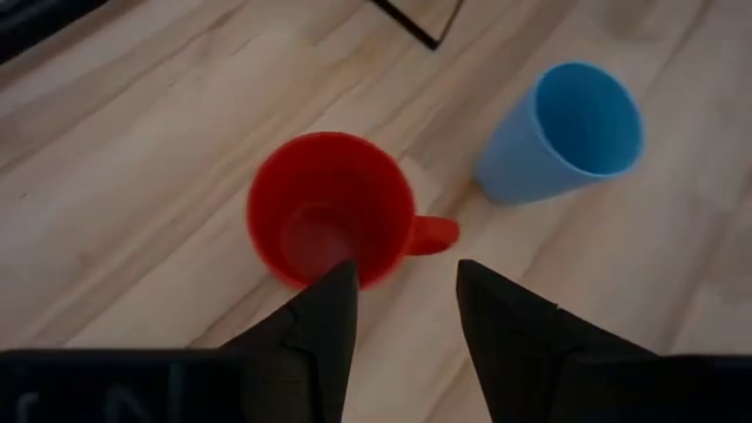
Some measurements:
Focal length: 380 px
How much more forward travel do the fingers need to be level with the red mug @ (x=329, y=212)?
16.5 centimetres.
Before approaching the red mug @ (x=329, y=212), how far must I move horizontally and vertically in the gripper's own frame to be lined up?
Left: 4.7 centimetres / down: 3.7 centimetres.
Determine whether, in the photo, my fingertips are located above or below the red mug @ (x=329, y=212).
Below.
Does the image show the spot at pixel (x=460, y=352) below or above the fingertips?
Below.
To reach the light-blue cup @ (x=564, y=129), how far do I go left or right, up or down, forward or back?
Right: 12.6 centimetres / up: 2.0 centimetres / forward: 18.8 centimetres.
